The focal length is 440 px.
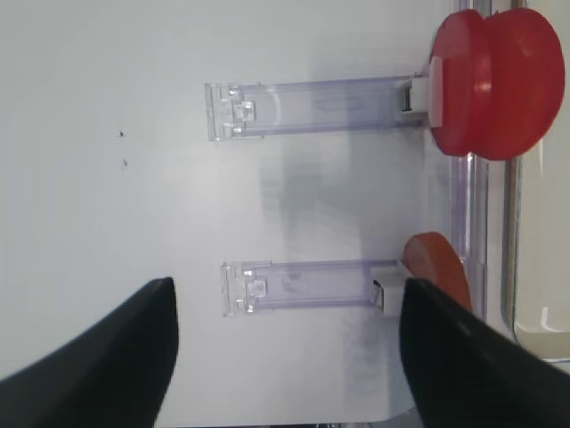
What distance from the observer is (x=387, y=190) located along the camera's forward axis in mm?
309

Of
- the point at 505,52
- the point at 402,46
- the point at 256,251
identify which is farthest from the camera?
the point at 256,251

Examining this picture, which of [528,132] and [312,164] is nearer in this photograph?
[528,132]

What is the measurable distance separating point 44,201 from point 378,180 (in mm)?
238

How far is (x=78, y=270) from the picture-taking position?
32.0 centimetres

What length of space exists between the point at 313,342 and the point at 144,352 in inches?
9.68

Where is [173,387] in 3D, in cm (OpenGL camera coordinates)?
(-8.5, -14.6, -33.1)

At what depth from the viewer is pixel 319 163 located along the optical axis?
0.306 m

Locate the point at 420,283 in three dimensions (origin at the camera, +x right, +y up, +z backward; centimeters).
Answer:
(3.4, -2.3, -11.1)

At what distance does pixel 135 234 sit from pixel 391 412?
0.232m

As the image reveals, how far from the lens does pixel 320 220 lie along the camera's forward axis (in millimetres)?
312

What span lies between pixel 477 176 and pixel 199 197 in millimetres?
196

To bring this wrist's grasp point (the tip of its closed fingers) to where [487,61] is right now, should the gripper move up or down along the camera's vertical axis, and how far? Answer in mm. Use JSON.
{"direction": "up", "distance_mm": 94}

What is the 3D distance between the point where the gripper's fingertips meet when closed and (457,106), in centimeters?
16.7

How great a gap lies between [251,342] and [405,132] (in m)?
0.189

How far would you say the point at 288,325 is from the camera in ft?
1.060

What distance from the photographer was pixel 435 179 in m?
0.307

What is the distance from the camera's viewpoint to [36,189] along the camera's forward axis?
312 millimetres

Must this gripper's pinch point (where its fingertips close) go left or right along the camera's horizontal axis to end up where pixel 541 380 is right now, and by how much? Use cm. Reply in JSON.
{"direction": "right", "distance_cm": 4.0}

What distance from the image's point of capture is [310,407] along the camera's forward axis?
1.089ft

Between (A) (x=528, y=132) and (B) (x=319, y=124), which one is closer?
(A) (x=528, y=132)

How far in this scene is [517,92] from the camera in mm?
227

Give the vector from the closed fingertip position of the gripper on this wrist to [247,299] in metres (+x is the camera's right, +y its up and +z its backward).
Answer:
(-0.030, -0.049, -0.199)

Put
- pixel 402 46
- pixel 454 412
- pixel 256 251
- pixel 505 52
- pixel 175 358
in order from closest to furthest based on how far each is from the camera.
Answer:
pixel 454 412 < pixel 175 358 < pixel 505 52 < pixel 402 46 < pixel 256 251

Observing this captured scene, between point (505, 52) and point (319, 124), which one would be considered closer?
point (505, 52)

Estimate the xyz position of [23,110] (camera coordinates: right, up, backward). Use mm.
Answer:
(-181, 58, -304)

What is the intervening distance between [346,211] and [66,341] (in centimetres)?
23.0
